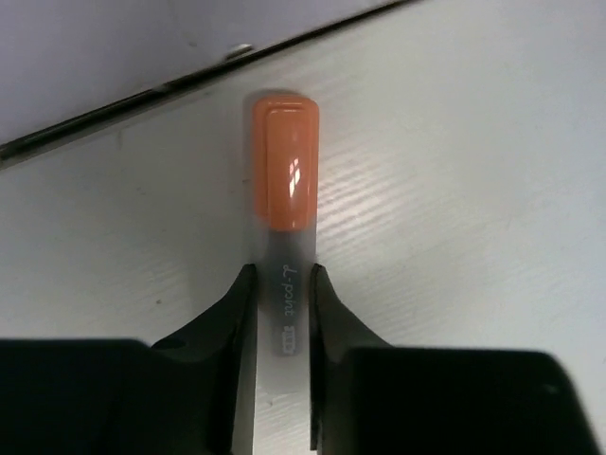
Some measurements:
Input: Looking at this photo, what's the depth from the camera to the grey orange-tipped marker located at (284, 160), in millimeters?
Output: Around 124mm.
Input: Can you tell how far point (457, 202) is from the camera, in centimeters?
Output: Around 15.3cm.
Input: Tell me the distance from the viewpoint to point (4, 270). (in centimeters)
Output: Around 13.4cm.
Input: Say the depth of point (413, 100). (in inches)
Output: Around 5.5in.
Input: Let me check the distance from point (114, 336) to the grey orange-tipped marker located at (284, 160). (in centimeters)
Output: Around 9.8cm.
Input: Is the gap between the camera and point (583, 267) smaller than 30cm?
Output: Yes.
